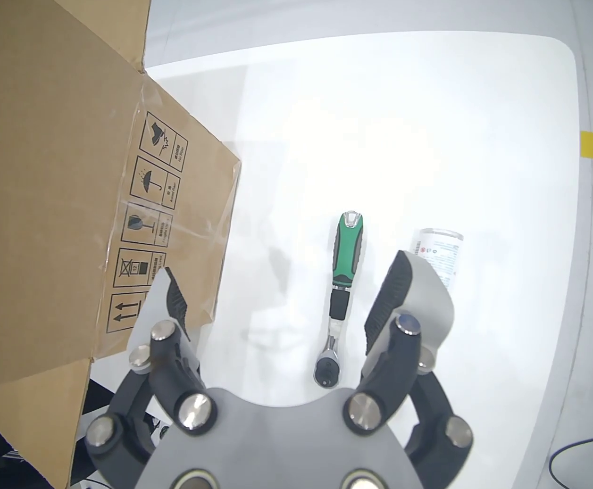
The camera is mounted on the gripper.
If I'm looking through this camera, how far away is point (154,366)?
0.069 metres
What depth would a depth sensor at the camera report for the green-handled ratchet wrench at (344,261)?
0.254 metres
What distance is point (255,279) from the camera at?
0.306 metres
